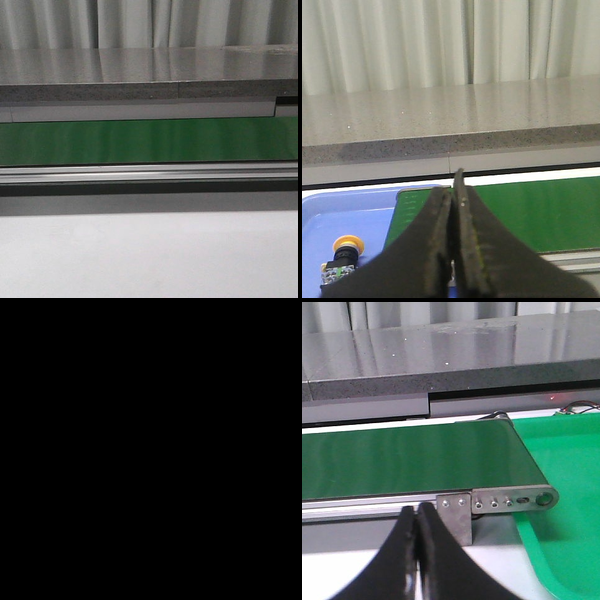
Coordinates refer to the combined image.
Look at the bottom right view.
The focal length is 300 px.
What is the distance that the fingertips are from the green tray @ 566,489? In mm, please.
328 mm
